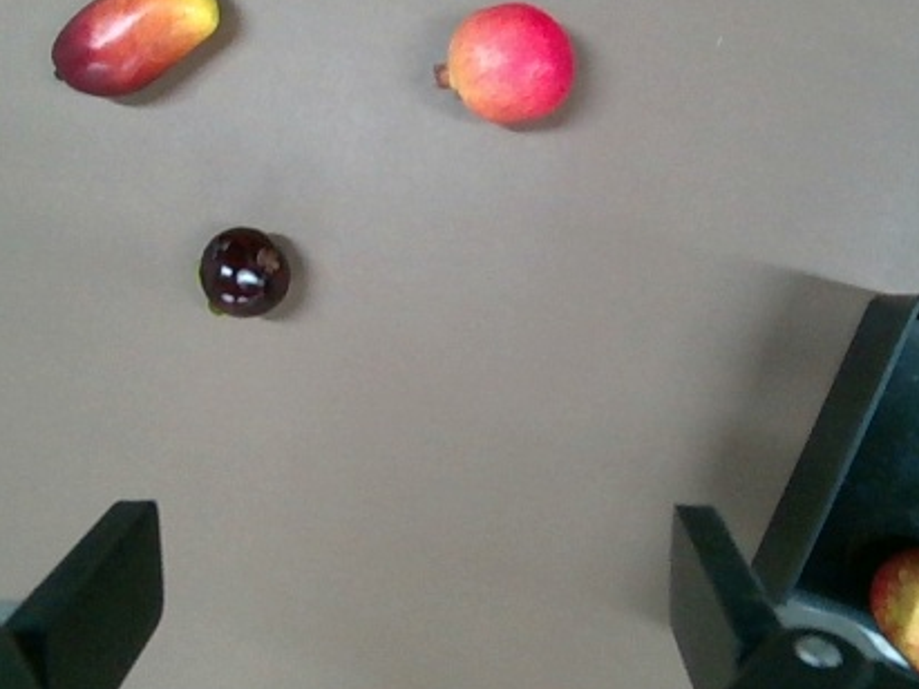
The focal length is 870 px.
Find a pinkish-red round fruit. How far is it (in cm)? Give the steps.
Location: (510, 65)
Endpoints: (454, 34), (568, 91)
Apparent size = √((568 − 454)² + (91 − 34)²) = 127 px
True size ≈ 7.8 cm
Distance from the camera = focal length × true size / apparent size = 870 × 7.8 / 127 = 53.4 cm
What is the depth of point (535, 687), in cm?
58.8
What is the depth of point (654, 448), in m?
0.575
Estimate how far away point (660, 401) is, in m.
0.574
